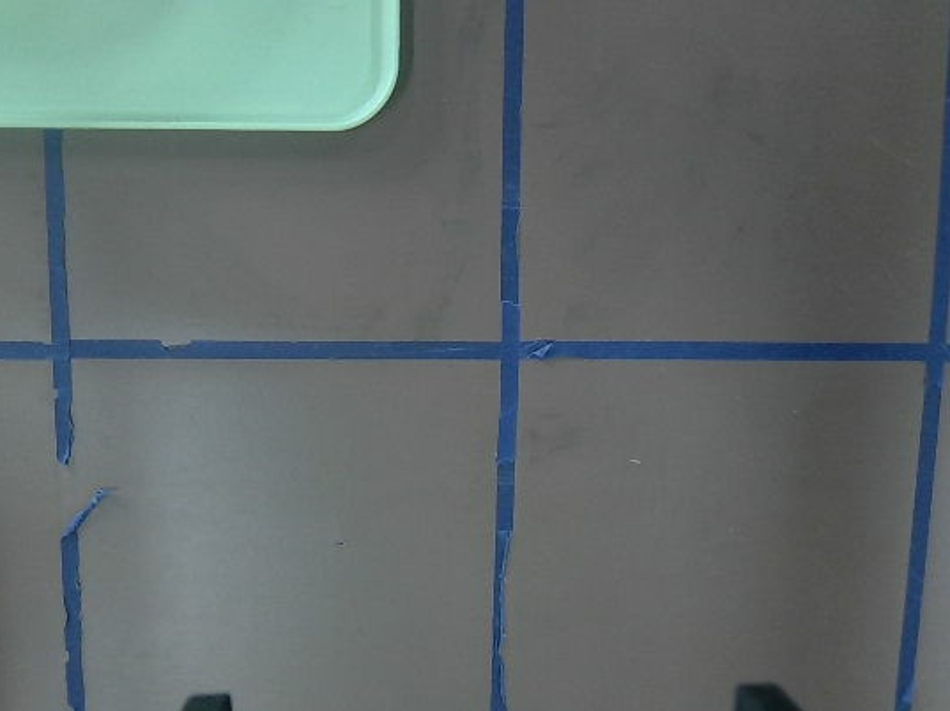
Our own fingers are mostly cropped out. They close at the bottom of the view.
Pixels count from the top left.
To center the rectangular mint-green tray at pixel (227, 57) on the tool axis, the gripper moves 0.112 m to the left and 0.212 m up.
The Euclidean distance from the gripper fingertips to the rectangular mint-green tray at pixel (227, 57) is 0.370 m.
